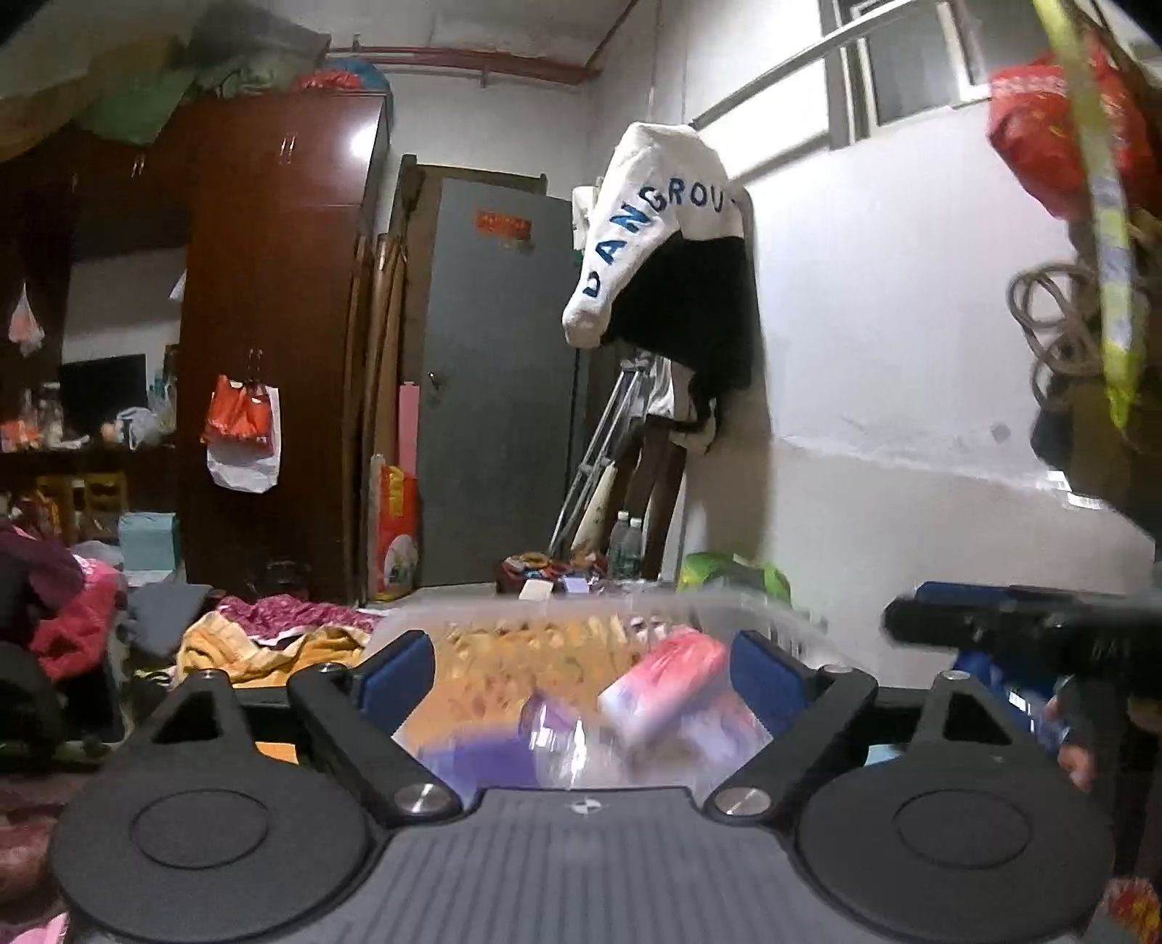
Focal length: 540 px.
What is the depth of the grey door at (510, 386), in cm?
265.4
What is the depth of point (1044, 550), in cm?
55.5
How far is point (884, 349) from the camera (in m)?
0.857
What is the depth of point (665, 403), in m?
1.407
